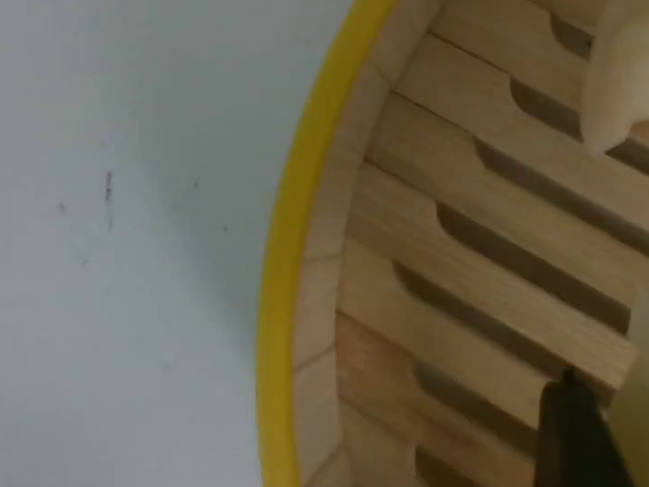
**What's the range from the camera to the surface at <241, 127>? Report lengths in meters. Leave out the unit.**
0.18

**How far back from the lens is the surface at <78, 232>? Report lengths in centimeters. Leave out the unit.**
19

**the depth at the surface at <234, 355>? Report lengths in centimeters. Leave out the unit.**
18

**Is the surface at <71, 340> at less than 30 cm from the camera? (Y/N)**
Y

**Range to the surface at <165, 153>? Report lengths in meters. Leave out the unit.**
0.18

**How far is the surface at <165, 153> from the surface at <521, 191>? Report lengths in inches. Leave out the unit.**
3

